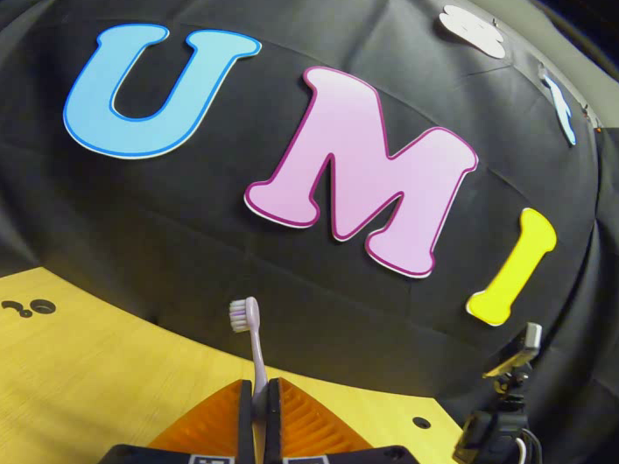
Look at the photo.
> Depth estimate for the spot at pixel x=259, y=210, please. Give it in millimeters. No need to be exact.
399 mm
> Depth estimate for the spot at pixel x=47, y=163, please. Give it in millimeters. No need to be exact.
318 mm
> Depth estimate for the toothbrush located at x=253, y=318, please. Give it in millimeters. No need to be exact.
162 mm
